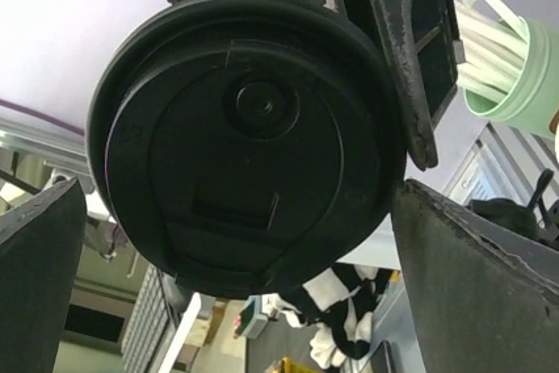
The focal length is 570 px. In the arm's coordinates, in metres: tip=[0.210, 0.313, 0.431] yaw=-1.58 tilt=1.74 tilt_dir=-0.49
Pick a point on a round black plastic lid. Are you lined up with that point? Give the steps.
Round black plastic lid: pixel (247, 147)
Where the gripper would land, going straight down: (236, 190)
Error right in the image ≈ 0.013 m
Error up in the image ≈ -0.002 m
Image right, in the arm's axes = (cos(yaw), sin(yaw)) = (cos(-1.58), sin(-1.58)) = (-0.009, -1.000)
Image up, in the arm's axes = (-sin(yaw), cos(yaw)) = (1.000, -0.009)
Move = error right × image right + error up × image up = 0.013 × (-0.009, -1.000) + (-0.002) × (1.000, -0.009) = (-0.002, -0.013) m
Target = tip + move = (0.210, 0.313) + (-0.002, -0.013) = (0.208, 0.300) m
Distance to move = √((-0.002)² + (-0.013)²) = 0.013 m
Lined up (within 0.02 m)? 0.013 < 0.02, so yes
